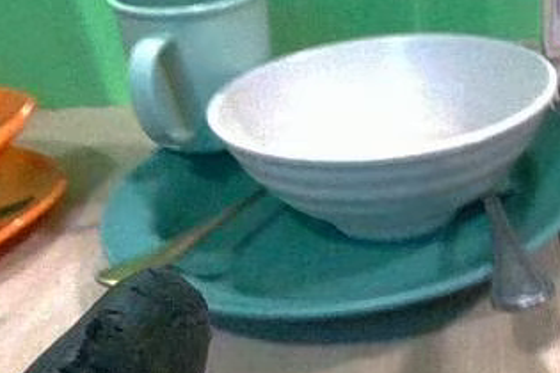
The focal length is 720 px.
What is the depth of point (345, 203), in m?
0.276
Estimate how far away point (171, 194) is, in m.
0.352
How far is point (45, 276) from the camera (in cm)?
33.4
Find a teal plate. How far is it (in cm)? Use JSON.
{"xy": [276, 263], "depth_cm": 31.4}
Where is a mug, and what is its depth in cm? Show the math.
Position in the image: (192, 22)
Edge pixels: (128, 58), (267, 58)
Size in the image = 267 - 128 = 139 px
True size ≈ 6.6 cm
Depth = focal length × true size / size in the image = 720 × 6.6 / 139 = 34.2 cm
